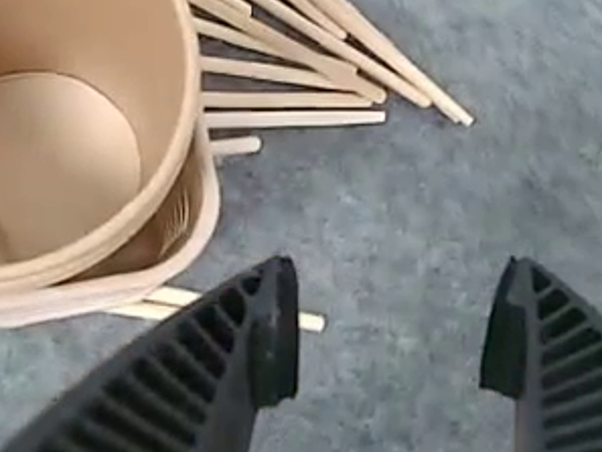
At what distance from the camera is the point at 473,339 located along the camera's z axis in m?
0.353

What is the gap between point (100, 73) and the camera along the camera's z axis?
0.766 ft

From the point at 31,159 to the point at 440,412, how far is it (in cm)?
18.3

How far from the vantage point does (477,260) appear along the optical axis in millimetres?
358

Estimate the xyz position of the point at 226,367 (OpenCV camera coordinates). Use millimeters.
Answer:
(-9, 17, 114)

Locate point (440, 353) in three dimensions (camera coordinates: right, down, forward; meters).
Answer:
(0.052, 0.048, 0.350)

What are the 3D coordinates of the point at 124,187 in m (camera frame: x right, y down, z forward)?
(-0.045, -0.010, 0.240)

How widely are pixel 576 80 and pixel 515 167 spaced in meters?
0.048

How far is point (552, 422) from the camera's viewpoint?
10.3cm

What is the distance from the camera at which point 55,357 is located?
0.325m

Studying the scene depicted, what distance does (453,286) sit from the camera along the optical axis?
1.163 feet

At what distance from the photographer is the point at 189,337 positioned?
11.9 cm

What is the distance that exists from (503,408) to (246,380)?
25.0 centimetres

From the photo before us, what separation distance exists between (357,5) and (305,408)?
15.7cm

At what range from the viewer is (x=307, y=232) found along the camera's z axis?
1.138ft

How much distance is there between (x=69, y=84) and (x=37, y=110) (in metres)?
0.011

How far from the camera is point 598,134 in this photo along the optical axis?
0.375 metres

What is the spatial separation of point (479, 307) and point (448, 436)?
0.049m
